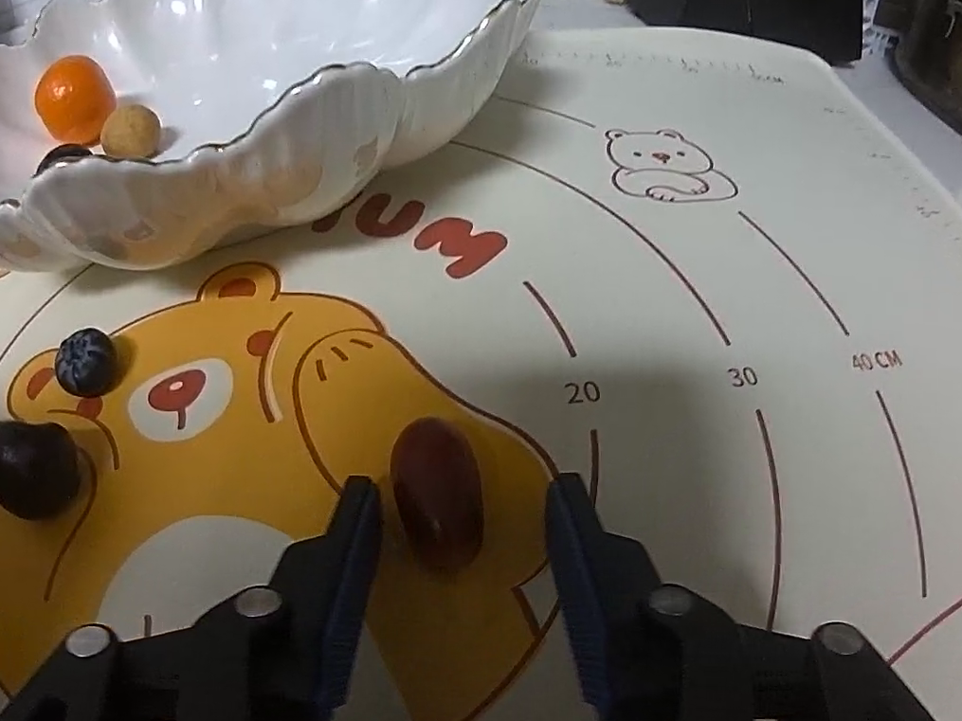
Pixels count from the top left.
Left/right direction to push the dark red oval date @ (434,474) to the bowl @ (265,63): left.
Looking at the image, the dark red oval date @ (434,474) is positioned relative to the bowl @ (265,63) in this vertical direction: down.
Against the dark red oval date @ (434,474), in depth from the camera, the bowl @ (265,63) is farther.
